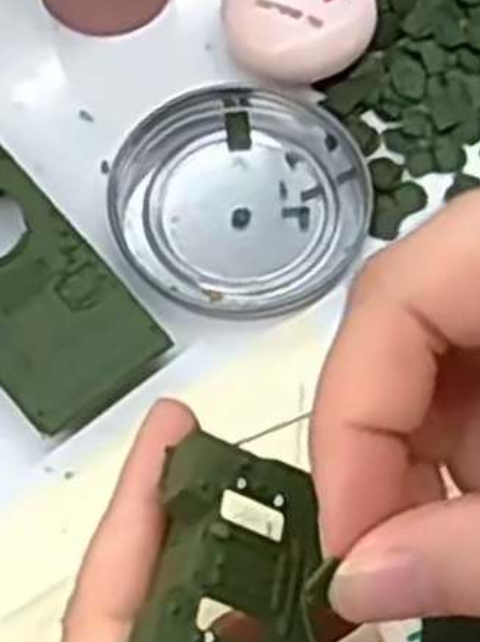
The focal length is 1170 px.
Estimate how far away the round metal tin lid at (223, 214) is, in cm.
36.7
